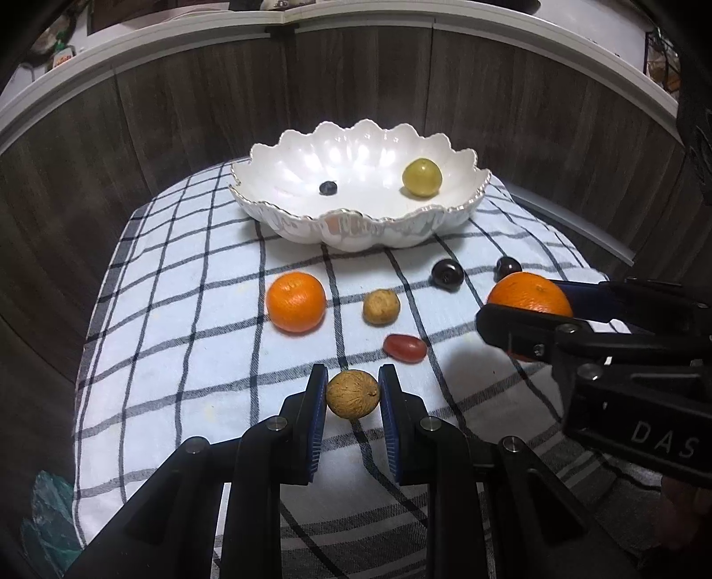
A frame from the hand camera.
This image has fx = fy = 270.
**Question:** Tell me the width of the small brown round fruit at [352, 390] in the real world.
**Answer:** About 0.9 inches

**Question:** How far off is the red oblong fruit at [406, 348] from whoever took this picture?
**Answer:** About 6.9 inches

**Question:** How far back from the lens is the small brown round fruit at [352, 390]?
**Answer:** About 4.1 inches

**Question:** I'd like to know which is nearer the camera: the checked cloth or the white scalloped bowl.
**Answer:** The checked cloth

